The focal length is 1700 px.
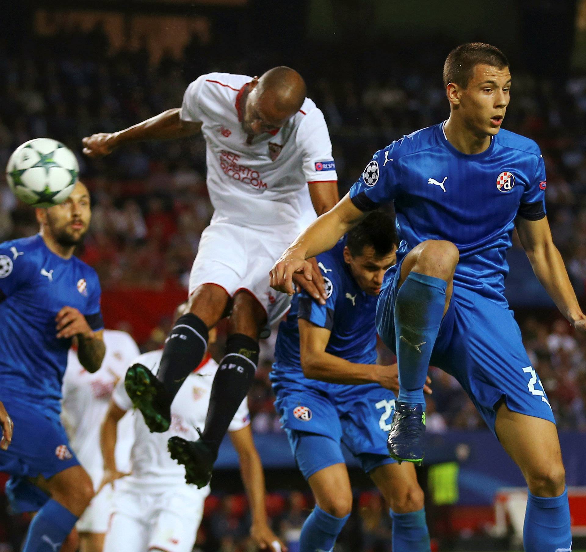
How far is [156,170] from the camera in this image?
28.3 m

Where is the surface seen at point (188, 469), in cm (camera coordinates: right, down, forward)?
(-49, 90, 795)

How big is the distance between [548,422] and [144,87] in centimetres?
1106

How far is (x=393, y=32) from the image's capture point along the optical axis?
3806 cm

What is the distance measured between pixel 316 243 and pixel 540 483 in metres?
1.53

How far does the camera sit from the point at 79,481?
34.9 feet

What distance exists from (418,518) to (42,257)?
3.31 m

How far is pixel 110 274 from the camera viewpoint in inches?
912

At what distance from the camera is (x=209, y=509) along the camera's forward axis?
1850 cm

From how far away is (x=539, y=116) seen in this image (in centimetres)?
3397

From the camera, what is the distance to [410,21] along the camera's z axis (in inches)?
1519

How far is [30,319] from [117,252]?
14.1 metres

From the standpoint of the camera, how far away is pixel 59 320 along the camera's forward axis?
34.4 feet

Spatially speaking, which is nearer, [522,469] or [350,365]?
[522,469]

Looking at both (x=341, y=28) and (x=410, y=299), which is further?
(x=341, y=28)

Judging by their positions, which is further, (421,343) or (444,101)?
(444,101)

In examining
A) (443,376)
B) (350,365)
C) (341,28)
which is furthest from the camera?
(341,28)

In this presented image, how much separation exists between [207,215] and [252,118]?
1765 cm

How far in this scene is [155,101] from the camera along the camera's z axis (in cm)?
1836

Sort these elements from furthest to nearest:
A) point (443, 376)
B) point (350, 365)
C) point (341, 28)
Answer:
point (341, 28) → point (443, 376) → point (350, 365)

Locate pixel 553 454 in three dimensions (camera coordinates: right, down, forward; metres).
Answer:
(1.08, 0.74, 7.06)

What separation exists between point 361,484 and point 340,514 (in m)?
8.82

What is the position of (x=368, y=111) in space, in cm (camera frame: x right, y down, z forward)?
(131, -286, 2964)
